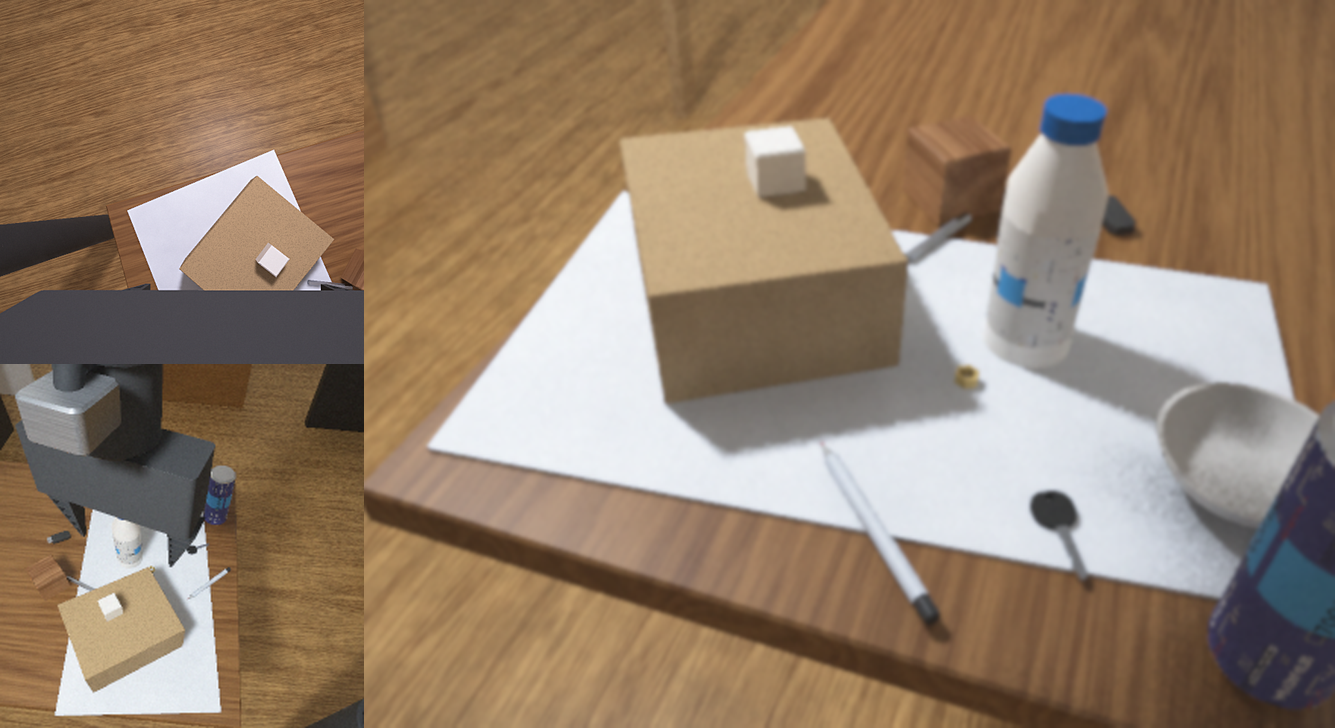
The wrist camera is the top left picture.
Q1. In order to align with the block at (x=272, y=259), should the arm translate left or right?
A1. It's right for the block at (x=272, y=259).

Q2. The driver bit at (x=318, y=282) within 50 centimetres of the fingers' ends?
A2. Yes

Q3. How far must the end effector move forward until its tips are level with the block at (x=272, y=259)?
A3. 0.20 metres more.

